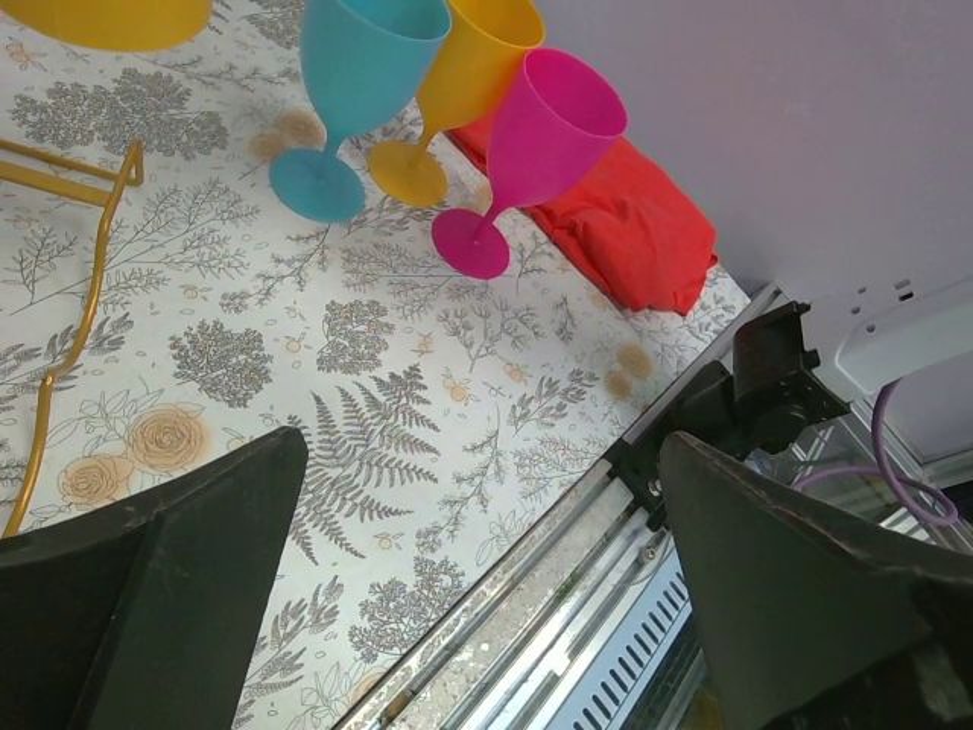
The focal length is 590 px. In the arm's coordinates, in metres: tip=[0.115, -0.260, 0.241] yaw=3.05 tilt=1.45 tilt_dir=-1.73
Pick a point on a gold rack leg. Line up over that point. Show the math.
Gold rack leg: pixel (55, 189)
Going straight down, the gripper lands at: (282, 603)
Offset right in the image ≈ -0.167 m
Offset up in the image ≈ 0.193 m
Image right, in the arm's axes = (cos(yaw), sin(yaw)) = (cos(3.05), sin(3.05)) = (-0.996, 0.091)
Image up, in the arm's axes = (-sin(yaw), cos(yaw)) = (-0.091, -0.996)
Move = offset right * image right + offset up * image up = -0.167 * (-0.996, 0.091) + 0.193 * (-0.091, -0.996) = (0.149, -0.207) m
Goal = tip + move = (0.115, -0.260) + (0.149, -0.207) = (0.264, -0.467) m
Length of the move = sqrt(0.149^2 + (-0.207)^2) = 0.255 m
Lined up to begin with (within 0.02 m)? 0.255 >= 0.02, so no
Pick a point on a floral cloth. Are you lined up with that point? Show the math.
Floral cloth: pixel (450, 399)
Going straight down, the gripper lands at: (282, 603)
Offset right in the image ≈ 0.095 m
Offset up in the image ≈ 0.151 m
Image right, in the arm's axes = (cos(yaw), sin(yaw)) = (cos(3.05), sin(3.05)) = (-0.996, 0.091)
Image up, in the arm's axes = (-sin(yaw), cos(yaw)) = (-0.091, -0.996)
Move = offset right * image right + offset up * image up = 0.095 * (-0.996, 0.091) + 0.151 * (-0.091, -0.996) = (-0.108, -0.142) m
Goal = tip + move = (0.115, -0.260) + (-0.108, -0.142) = (0.007, -0.402) m
Length of the move = sqrt((-0.108)^2 + (-0.142)^2) = 0.178 m
Lined up (within 0.02 m)? 0.178 >= 0.02, so no
